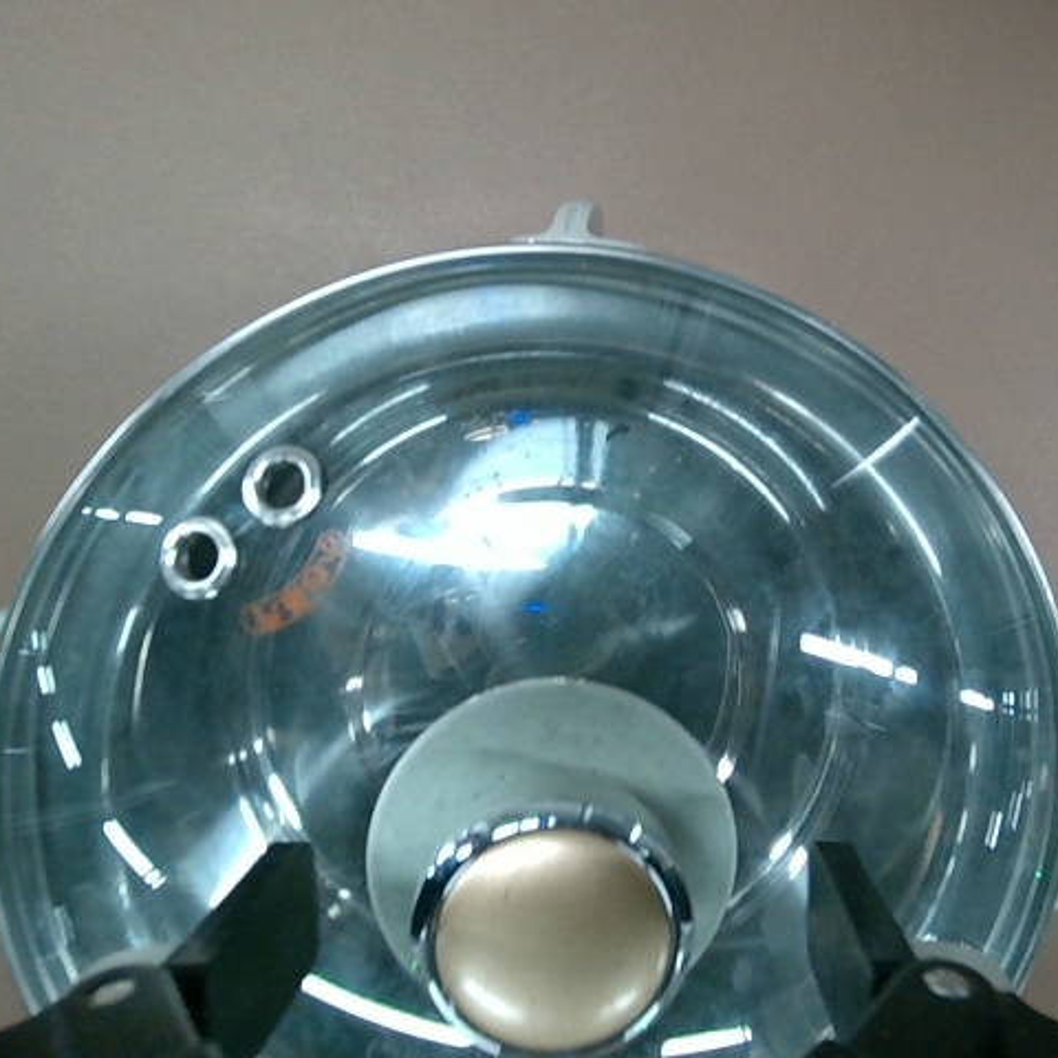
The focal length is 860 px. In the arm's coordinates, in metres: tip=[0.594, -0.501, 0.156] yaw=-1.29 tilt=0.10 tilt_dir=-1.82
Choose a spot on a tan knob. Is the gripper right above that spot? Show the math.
Tan knob: at (554, 931)
Going straight down, the gripper lands at: (563, 861)
Gap right in the image ≈ -0.001 m
Gap up in the image ≈ 0.007 m (as if seen from straight overhead; perspective puts the point's pixel below the landing spot)
Image right, in the arm's axes = (cos(yaw), sin(yaw)) = (cos(-1.29), sin(-1.29)) = (0.277, -0.961)
Image up, in the arm's axes = (-sin(yaw), cos(yaw)) = (0.961, 0.277)
Move = gap right × image right + gap up × image up = -0.001 × (0.277, -0.961) + 0.007 × (0.961, 0.277) = (0.006, 0.003) m
Goal = tip + move = (0.594, -0.501) + (0.006, 0.003) = (0.600, -0.498) m
Distance to move = √(0.006² + 0.003²) = 0.007 m
Lined up (within 0.02 m)? 0.007 < 0.02, so yes
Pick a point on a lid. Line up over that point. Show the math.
Lid: at (594, 468)
Going straight down, the gripper lands at: (563, 861)
Gap right in the image ≈ 0.011 m
Gap up in the image ≈ 0.073 m
Image right, in the arm's axes = (cos(yaw), sin(yaw)) = (cos(-1.29), sin(-1.29)) = (0.277, -0.961)
Image up, in the arm's axes = (-sin(yaw), cos(yaw)) = (0.961, 0.277)
Move = gap right × image right + gap up × image up = 0.011 × (0.277, -0.961) + 0.073 × (0.961, 0.277) = (0.073, 0.010) m
Goal = tip + move = (0.594, -0.501) + (0.073, 0.010) = (0.667, -0.491) m
Distance to move = √(0.073² + 0.010²) = 0.074 m
Lined up before the move (within 0.02 m)? 0.074 ≥ 0.02, so no
